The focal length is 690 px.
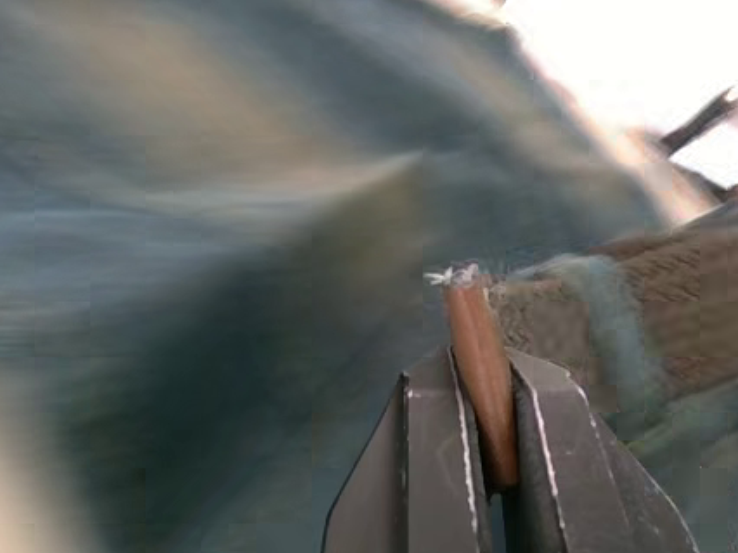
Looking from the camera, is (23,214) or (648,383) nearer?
(648,383)

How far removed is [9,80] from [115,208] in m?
0.056

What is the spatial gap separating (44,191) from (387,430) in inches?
5.19

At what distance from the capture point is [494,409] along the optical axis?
0.250 ft

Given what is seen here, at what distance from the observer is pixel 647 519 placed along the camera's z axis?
6.1cm

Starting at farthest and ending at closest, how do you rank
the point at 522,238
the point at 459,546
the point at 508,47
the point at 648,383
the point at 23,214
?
the point at 508,47
the point at 522,238
the point at 23,214
the point at 648,383
the point at 459,546

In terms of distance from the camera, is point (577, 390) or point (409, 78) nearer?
point (577, 390)

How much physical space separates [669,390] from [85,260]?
12.8 centimetres

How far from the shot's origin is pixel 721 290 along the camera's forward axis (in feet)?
0.453

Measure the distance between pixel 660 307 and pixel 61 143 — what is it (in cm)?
15.7

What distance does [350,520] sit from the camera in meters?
0.064

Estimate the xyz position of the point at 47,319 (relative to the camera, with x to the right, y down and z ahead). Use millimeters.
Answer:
(-63, 9, 138)

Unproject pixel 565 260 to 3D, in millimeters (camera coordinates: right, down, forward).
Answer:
(41, -3, 140)

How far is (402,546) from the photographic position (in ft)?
0.197

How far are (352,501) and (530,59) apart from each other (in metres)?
0.538

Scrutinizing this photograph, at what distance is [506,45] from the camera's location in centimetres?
53.3

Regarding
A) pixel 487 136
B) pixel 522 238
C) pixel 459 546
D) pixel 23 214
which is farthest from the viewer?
pixel 487 136

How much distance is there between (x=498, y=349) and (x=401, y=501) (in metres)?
0.024

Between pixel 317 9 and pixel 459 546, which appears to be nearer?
pixel 459 546

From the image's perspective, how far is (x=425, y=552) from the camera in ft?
0.191

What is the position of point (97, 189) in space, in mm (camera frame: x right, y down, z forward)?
(-69, -22, 181)

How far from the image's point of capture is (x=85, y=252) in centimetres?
15.9

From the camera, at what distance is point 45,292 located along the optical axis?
0.144 meters
